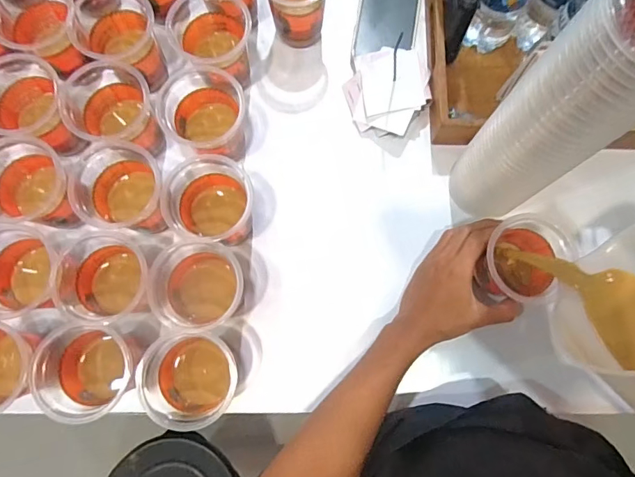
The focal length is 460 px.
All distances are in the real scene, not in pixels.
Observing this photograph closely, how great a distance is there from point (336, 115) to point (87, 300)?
0.363 metres

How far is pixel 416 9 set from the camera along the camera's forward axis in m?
0.628

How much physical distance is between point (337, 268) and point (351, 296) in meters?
0.038

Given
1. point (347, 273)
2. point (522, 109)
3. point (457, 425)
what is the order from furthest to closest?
1. point (347, 273)
2. point (457, 425)
3. point (522, 109)

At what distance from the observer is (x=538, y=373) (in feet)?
1.741

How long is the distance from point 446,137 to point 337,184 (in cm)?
14.4

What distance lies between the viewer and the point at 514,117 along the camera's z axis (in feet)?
1.325

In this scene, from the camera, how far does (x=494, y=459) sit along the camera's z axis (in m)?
0.385

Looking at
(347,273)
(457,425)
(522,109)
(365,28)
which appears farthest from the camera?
(365,28)

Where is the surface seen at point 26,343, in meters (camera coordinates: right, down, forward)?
(-0.278, 0.100, 0.454)

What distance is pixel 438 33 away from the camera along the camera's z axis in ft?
1.852

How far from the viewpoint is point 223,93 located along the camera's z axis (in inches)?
21.35

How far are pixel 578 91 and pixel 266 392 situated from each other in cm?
43.3

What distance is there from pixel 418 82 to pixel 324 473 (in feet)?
1.452

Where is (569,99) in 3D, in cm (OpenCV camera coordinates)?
(20.3, -11.2, 36.3)

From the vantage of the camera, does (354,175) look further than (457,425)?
Yes

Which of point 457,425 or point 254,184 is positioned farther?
point 254,184

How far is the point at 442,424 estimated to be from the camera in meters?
0.448

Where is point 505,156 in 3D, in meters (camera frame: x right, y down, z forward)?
(0.181, -0.079, 0.434)

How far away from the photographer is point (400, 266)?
557 mm

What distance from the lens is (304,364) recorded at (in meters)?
0.543

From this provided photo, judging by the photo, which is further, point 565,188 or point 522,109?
point 565,188

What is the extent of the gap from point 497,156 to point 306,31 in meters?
0.291
